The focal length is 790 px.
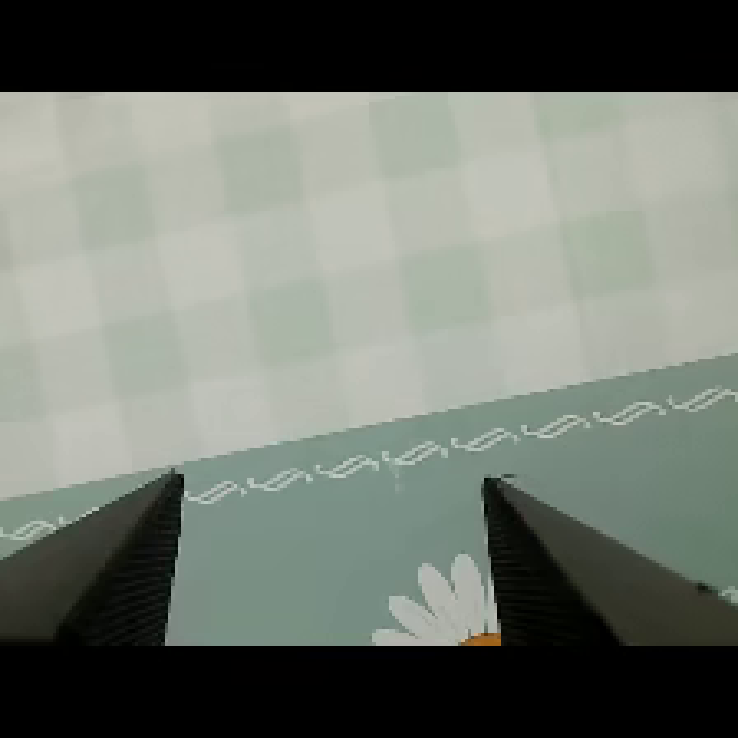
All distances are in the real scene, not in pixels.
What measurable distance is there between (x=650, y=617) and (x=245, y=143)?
36.0 cm

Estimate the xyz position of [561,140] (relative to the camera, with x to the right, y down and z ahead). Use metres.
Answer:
(0.104, -0.116, 0.379)

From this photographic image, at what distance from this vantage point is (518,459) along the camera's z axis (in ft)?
1.269

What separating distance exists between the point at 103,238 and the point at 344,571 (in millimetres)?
210

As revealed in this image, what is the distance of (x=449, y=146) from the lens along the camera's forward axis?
0.385 metres

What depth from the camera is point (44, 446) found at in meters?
0.415

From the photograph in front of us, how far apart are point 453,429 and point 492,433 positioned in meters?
0.019

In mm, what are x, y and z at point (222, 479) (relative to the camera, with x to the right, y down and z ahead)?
(-62, 50, 404)

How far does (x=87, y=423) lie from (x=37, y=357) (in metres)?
0.043

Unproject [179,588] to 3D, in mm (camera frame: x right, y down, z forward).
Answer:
(-85, 107, 409)

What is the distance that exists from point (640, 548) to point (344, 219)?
216mm

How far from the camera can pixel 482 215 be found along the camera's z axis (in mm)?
385

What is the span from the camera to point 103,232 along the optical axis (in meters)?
0.407

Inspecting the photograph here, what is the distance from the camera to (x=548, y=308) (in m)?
0.383

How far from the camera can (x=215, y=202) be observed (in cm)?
39.9

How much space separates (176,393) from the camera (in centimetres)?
40.5

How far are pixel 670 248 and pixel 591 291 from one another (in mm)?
41

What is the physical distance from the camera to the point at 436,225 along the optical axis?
1.271 ft
